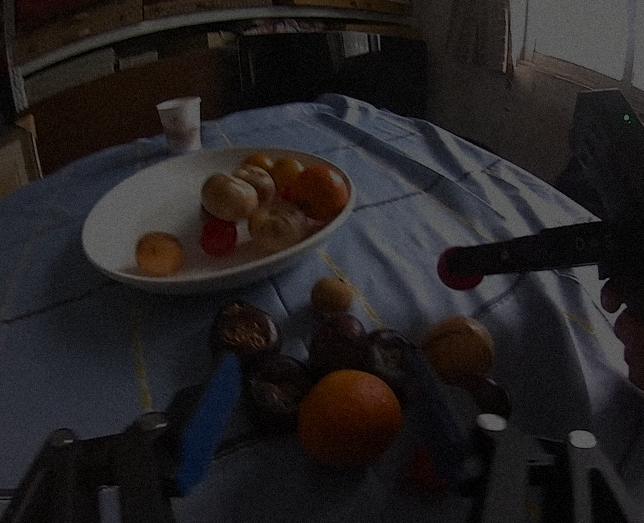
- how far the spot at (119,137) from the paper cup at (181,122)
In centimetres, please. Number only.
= 87.0
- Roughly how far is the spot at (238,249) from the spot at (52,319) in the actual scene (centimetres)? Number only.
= 17.7
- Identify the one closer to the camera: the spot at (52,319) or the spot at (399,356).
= spot at (399,356)
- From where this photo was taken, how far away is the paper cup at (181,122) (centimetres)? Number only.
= 45.4
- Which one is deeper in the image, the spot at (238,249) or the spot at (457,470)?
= spot at (238,249)
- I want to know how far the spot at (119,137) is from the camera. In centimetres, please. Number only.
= 105.3
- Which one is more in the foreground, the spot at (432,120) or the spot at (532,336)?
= spot at (532,336)
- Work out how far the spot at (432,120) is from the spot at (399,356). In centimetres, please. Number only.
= 177.8
